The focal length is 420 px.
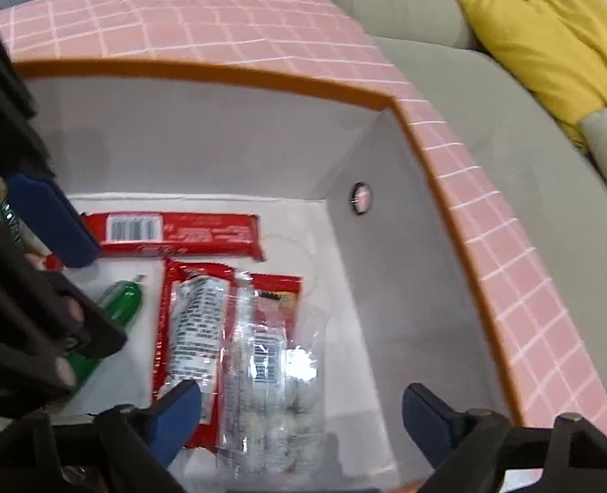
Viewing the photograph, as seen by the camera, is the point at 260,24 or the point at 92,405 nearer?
the point at 92,405

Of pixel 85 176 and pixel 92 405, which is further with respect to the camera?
pixel 85 176

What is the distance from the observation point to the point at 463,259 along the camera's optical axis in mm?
199

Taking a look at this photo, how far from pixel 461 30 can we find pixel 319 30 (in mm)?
404

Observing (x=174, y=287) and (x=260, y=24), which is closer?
(x=174, y=287)

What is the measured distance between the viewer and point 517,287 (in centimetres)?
37.8

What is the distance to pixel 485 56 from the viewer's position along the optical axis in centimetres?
72.8

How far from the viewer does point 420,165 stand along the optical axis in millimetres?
229

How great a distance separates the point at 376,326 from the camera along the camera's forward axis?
10.46 inches

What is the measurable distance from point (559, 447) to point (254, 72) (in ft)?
0.691

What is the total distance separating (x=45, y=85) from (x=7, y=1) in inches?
53.15

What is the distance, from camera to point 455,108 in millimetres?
535

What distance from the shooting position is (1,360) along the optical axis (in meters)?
0.058

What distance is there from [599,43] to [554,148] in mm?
354

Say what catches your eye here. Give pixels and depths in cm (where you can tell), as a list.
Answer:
- yellow cushion [561,42]: 65.6 cm
- clear bag [276,361]

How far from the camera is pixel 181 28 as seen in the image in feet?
1.301

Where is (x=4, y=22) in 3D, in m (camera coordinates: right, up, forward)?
(-0.326, 0.261, 0.325)

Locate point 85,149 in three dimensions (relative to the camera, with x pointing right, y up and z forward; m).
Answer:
(-0.130, 0.061, 0.224)
